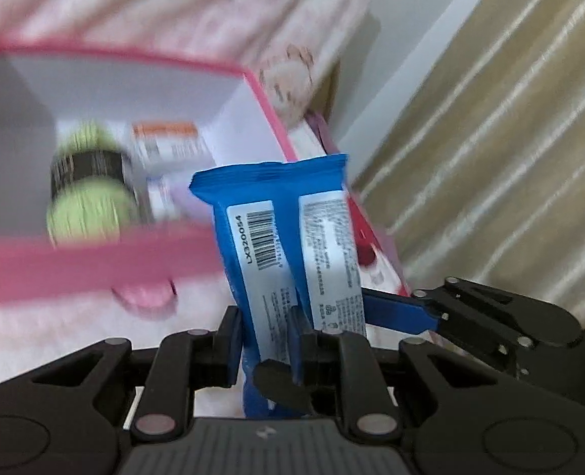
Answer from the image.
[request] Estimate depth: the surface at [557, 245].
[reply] Its depth is about 60.7 centimetres.
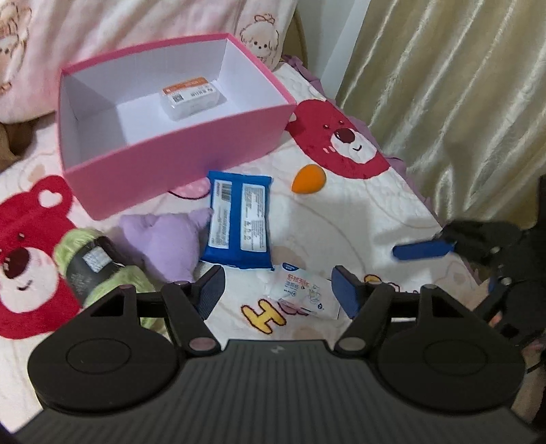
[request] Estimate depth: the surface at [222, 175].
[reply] Its depth is about 32.1 centimetres.
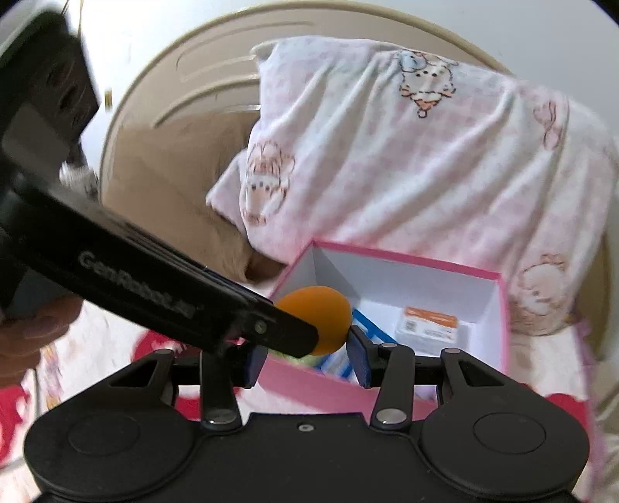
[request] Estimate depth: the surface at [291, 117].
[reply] Its depth is about 38.5 centimetres.
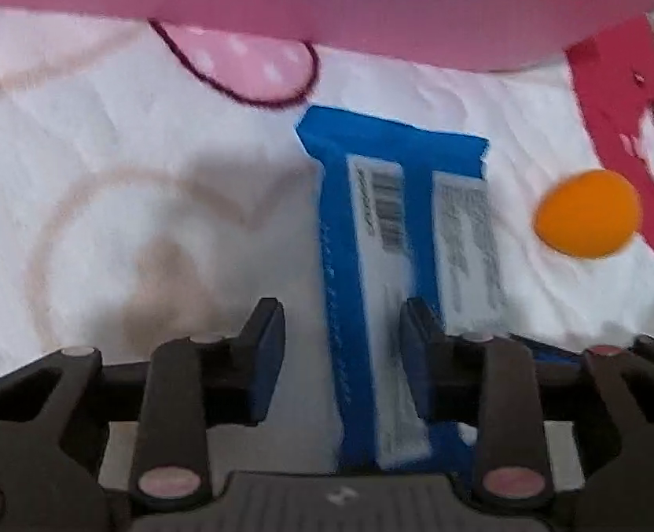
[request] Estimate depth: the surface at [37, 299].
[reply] Its depth is about 13.1 centimetres.
